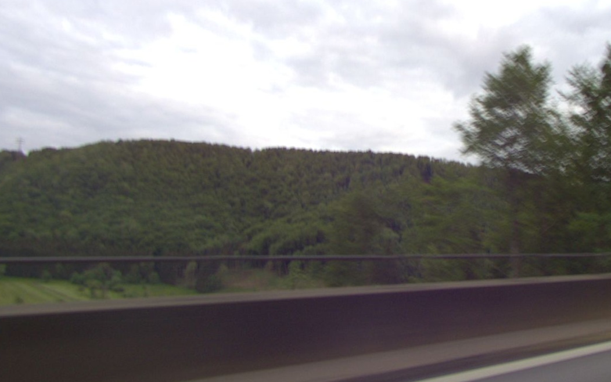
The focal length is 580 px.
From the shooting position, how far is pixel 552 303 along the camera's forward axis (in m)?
8.41

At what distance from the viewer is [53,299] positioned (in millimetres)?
5207

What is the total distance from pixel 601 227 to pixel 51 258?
5113 cm

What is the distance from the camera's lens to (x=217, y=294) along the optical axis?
19.5ft

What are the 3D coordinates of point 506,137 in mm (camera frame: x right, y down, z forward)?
(17060, -4487, 47577)

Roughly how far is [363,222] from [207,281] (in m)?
50.3

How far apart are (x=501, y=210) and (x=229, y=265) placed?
46.8 m

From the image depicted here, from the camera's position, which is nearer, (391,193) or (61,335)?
(61,335)

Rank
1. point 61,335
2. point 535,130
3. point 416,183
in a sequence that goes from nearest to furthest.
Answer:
point 61,335 < point 535,130 < point 416,183

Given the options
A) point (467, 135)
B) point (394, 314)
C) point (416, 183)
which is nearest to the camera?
point (394, 314)

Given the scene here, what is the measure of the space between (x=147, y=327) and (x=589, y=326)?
6539 mm

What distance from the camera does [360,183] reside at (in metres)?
57.6

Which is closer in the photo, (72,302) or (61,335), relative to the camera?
(61,335)

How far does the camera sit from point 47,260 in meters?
5.04

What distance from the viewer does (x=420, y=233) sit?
49.6 m

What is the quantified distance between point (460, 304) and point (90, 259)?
446cm

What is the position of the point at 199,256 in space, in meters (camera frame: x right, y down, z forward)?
(-1.01, 0.63, 5.82)

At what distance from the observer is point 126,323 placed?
5167mm

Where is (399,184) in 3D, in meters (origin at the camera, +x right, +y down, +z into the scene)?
(8.38, -0.59, 50.37)

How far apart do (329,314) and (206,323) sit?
1392 millimetres

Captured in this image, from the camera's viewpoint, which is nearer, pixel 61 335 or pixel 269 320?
pixel 61 335

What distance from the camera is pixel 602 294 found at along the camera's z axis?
9229 millimetres

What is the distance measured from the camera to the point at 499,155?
152 feet
